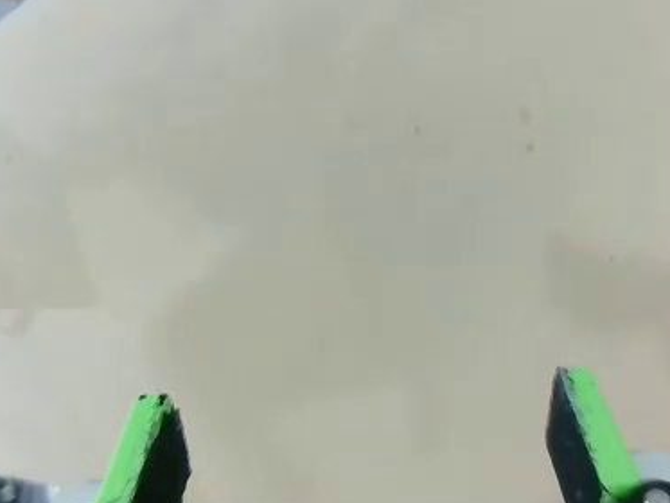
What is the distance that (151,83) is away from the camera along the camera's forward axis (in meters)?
0.56

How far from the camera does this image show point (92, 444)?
0.66m

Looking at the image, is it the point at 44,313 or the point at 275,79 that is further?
the point at 44,313

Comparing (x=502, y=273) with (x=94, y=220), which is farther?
(x=94, y=220)

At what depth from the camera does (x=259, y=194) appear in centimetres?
49.7

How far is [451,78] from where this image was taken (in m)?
0.40

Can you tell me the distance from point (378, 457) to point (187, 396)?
0.643 ft

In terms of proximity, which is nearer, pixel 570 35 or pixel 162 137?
pixel 570 35

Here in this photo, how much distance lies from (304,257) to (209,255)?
99mm

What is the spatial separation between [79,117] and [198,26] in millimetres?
190

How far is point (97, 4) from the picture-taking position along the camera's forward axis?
0.61 metres

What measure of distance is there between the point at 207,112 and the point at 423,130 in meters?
0.20

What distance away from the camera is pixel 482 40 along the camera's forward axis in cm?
38.9

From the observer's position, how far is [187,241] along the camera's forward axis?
1.795 feet

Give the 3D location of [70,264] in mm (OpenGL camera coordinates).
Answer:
(-279, -17, -653)

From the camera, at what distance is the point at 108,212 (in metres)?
0.61

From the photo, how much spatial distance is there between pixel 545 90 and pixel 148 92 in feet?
1.18

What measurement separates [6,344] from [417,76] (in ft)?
2.02

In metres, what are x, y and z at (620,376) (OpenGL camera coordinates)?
(0.162, -0.073, -0.345)

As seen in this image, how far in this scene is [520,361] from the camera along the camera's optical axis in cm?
38.1

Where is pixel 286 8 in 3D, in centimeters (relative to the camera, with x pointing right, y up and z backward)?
(-3.8, 18.5, -47.4)
